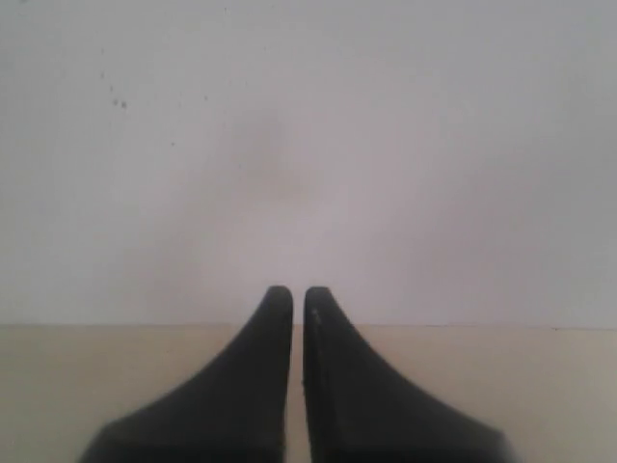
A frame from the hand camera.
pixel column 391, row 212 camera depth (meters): 0.660
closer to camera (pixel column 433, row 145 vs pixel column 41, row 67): pixel column 41, row 67
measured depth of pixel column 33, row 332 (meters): 0.635
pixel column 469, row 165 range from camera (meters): 0.639
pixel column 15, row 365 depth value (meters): 0.575
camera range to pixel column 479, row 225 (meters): 0.694
